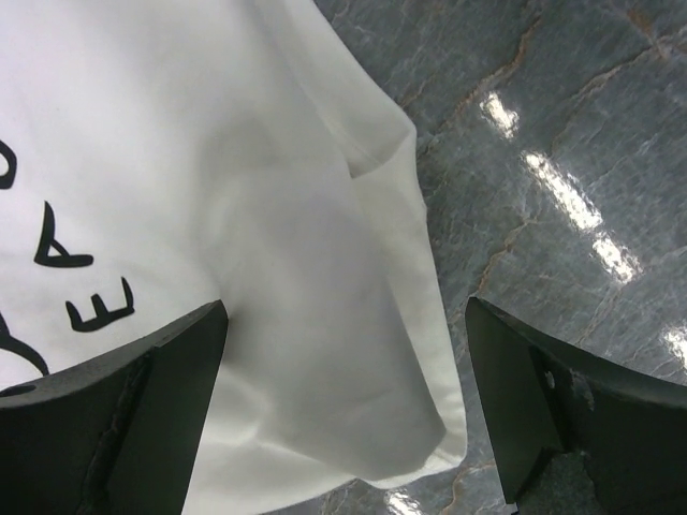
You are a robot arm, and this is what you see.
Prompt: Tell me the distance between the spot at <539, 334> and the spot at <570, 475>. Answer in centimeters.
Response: 3.7

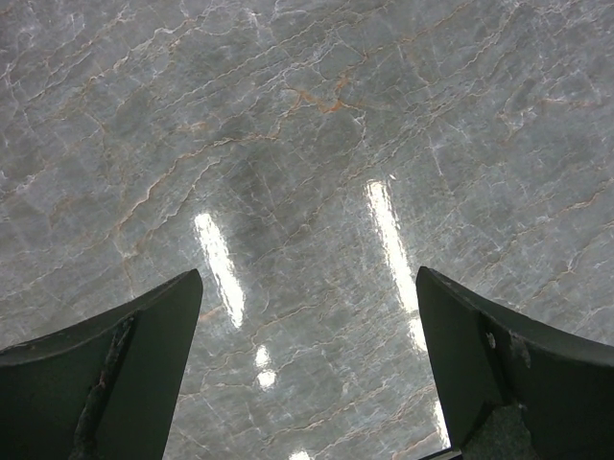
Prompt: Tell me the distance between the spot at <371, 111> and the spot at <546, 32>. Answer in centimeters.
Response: 14.6

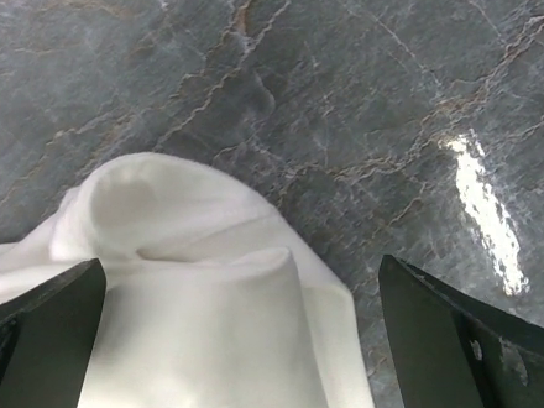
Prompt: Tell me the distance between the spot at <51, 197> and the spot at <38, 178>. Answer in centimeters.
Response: 0.8

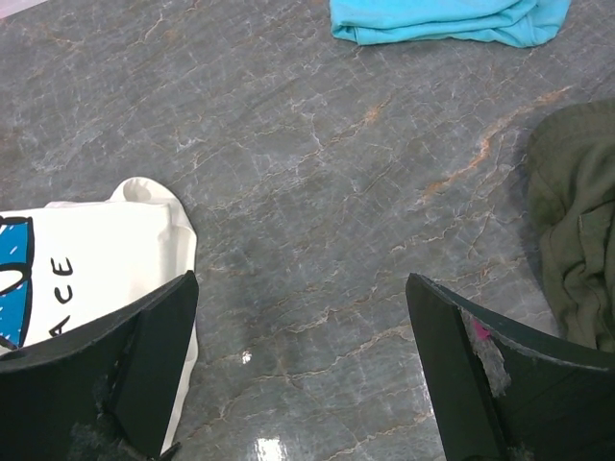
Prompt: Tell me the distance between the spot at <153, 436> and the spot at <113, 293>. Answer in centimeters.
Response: 26.4

